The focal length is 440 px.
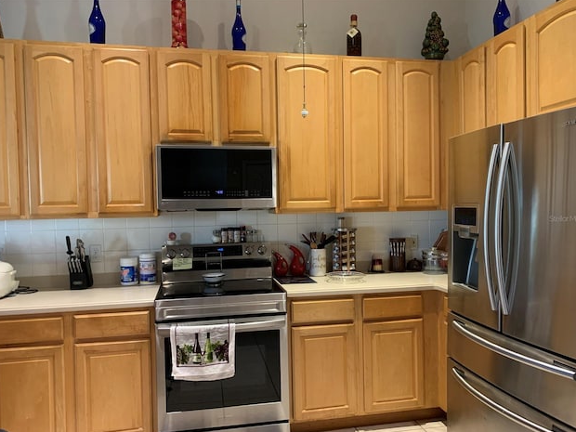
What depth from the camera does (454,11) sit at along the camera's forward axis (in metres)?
3.42

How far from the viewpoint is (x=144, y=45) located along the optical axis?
298 centimetres

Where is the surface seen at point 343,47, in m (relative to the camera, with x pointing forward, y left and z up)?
(3.29, -0.41, 1.24)

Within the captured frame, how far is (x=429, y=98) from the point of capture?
303cm

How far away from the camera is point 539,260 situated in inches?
67.9

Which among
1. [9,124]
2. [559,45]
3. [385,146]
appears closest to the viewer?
[559,45]

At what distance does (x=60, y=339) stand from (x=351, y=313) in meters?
1.64

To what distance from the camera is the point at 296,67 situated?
284cm

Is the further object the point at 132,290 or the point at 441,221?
the point at 441,221

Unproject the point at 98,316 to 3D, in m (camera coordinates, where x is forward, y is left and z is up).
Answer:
(2.40, 1.03, -0.54)

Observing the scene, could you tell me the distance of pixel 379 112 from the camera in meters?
2.97

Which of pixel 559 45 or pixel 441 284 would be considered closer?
pixel 559 45

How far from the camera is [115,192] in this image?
2.66m

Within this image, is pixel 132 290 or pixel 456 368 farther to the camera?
pixel 132 290

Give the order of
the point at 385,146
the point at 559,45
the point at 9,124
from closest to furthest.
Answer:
the point at 559,45, the point at 9,124, the point at 385,146

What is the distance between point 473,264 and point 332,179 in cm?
112

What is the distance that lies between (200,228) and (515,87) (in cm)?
210

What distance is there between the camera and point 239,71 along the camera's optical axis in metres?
2.76

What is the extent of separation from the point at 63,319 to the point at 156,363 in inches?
21.6

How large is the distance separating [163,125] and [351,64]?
1270 mm

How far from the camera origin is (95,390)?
2.41m

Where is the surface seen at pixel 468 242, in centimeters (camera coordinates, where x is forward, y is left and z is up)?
(213, -86, -13)

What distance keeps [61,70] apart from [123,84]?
35cm
